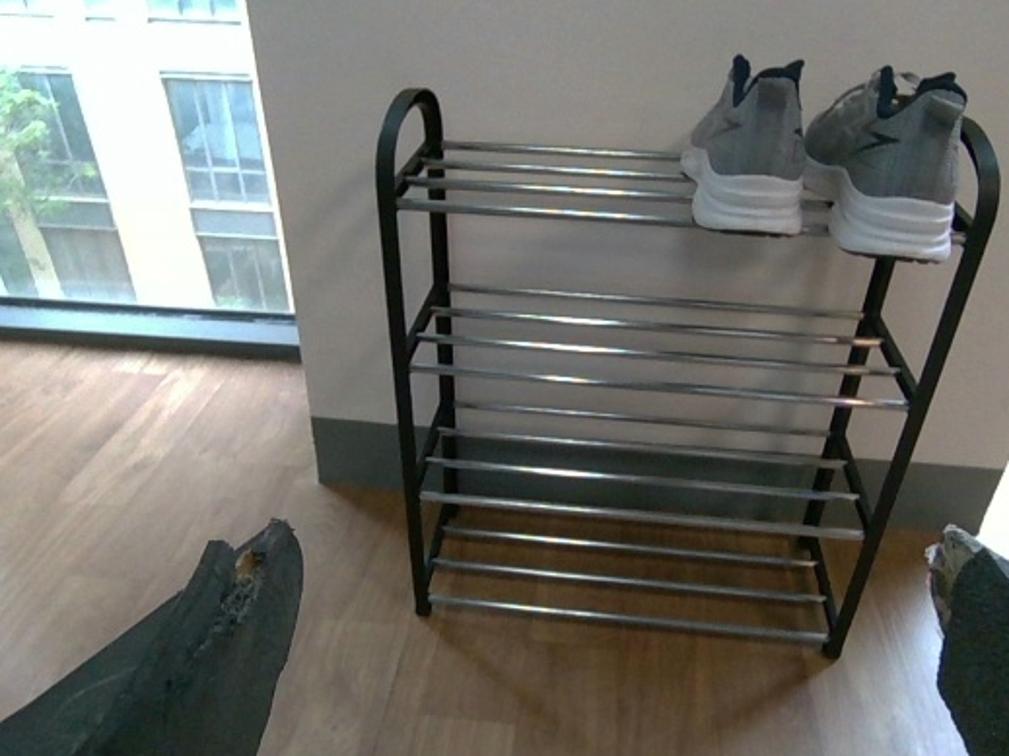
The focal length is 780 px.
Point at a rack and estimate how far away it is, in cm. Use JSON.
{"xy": [576, 506], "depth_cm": 101.6}
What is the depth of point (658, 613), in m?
0.896
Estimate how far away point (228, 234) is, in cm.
135.7
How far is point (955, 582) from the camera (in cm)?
9.3
